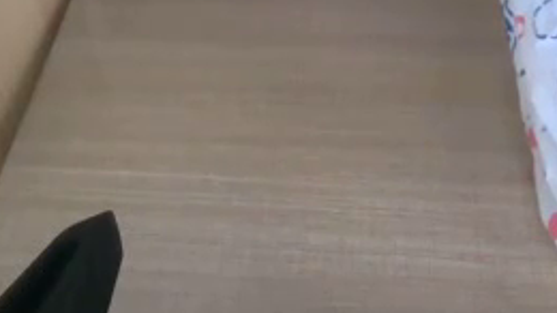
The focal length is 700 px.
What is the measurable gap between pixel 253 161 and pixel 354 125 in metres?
0.078

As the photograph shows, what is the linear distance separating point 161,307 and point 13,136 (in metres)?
0.208

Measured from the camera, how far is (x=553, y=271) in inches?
16.51

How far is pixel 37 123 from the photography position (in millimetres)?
515

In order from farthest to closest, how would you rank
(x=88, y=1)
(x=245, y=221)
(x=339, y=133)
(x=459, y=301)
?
(x=88, y=1) > (x=339, y=133) > (x=245, y=221) > (x=459, y=301)

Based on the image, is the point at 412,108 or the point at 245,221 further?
the point at 412,108

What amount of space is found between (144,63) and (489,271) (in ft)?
0.985

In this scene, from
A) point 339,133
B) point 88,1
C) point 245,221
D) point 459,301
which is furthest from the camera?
point 88,1

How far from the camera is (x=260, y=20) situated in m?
0.586

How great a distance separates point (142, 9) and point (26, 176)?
18.4 cm

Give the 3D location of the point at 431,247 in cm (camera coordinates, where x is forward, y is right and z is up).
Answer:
(43.4, 9.6, -5.8)

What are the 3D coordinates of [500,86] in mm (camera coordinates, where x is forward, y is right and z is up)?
(529, 166, 51)

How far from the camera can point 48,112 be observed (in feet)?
1.710

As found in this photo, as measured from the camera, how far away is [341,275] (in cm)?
42.2

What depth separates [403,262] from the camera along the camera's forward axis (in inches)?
16.82

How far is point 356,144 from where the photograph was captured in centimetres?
49.4

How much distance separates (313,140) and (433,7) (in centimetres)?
17.8

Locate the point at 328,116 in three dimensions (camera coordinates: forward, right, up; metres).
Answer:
(0.513, 0.036, 0.027)

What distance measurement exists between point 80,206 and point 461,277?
9.73 inches

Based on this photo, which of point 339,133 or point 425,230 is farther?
point 339,133

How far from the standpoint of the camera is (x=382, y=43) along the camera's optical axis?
0.565 metres

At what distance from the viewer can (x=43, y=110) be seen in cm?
52.3

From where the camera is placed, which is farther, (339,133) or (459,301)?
(339,133)
